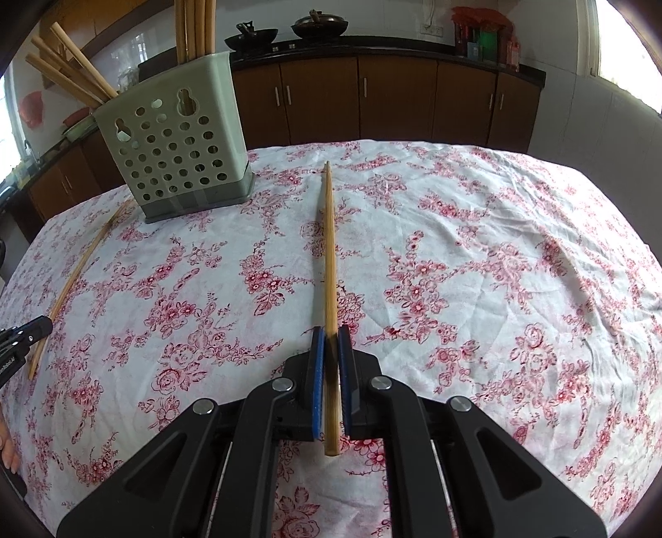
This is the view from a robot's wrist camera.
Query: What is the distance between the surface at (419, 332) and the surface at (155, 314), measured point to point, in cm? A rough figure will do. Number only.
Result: 18
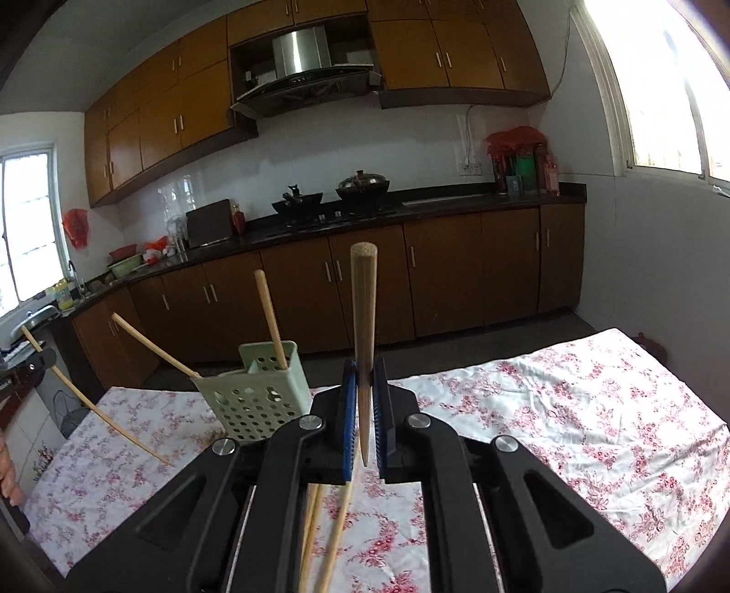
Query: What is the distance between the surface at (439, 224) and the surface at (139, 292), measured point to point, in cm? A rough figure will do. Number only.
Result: 200
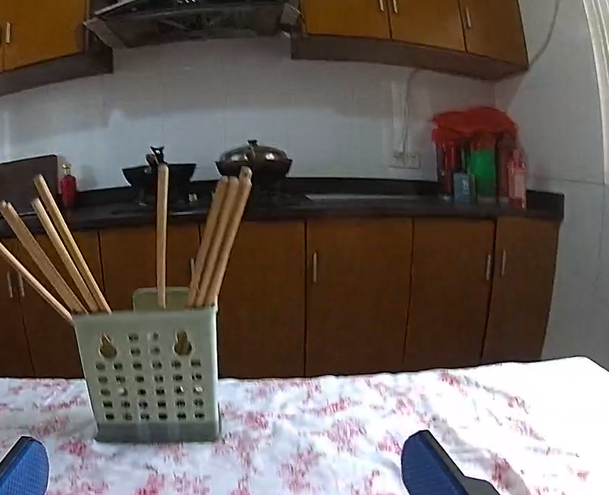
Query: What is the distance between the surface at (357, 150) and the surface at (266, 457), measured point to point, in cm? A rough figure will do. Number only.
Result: 192
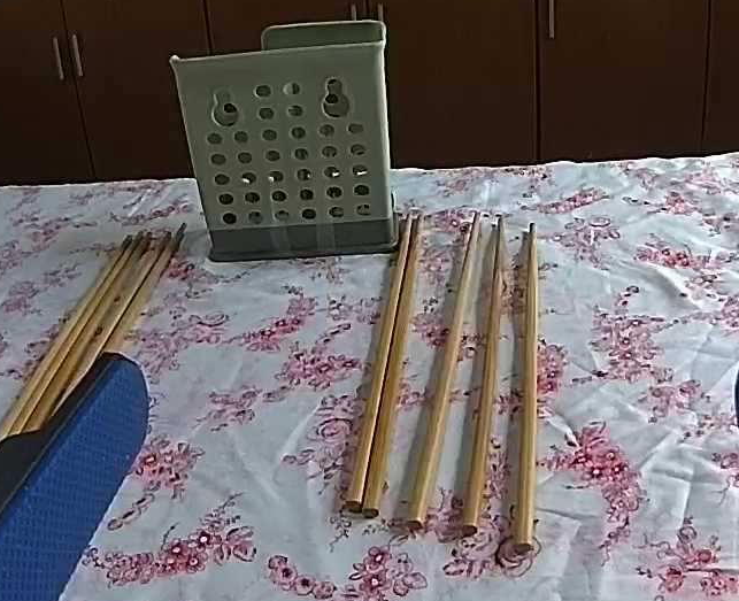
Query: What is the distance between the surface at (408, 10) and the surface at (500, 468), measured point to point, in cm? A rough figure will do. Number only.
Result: 138
